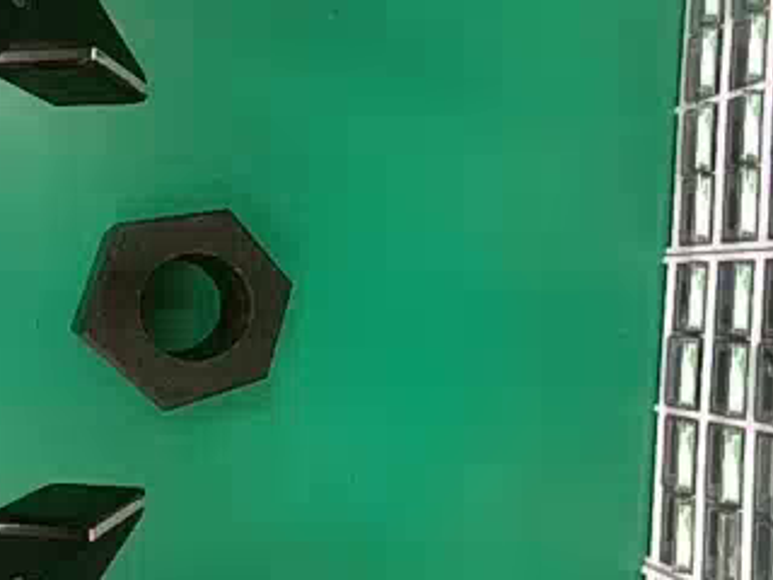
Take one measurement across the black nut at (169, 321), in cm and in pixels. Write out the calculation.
Actual size: about 8.5 cm
Edge pixels: (123, 373), (250, 233)
Size in the image = sqrt((250 - 123)^2 + (373 - 233)^2) = 189 px
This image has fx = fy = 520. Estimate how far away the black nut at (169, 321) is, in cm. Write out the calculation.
Depth = focal length * actual size / size in the image = 520 * 8.5 / 189 = 23.4 cm
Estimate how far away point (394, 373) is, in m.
0.368
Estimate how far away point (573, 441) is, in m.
0.479
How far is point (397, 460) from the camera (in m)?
0.368
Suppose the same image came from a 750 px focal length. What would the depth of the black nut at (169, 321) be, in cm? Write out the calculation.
Depth = focal length * actual size / size in the image = 750 * 8.5 / 189 = 33.7 cm
